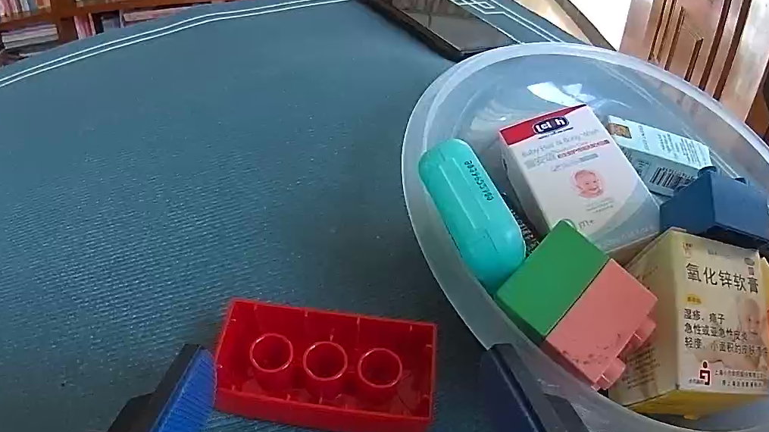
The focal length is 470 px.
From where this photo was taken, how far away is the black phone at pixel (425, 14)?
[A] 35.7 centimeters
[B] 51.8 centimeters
[A]
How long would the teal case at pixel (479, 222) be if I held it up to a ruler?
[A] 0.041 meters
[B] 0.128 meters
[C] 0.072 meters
[A]
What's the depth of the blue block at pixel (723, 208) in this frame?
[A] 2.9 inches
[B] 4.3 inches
[B]
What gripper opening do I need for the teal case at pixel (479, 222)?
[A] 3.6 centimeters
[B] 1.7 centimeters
[B]
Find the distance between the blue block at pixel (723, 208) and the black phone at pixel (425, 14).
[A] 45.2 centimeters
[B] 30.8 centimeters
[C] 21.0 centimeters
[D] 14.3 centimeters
[B]
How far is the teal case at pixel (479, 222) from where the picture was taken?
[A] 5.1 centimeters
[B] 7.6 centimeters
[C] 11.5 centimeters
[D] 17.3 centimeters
[C]
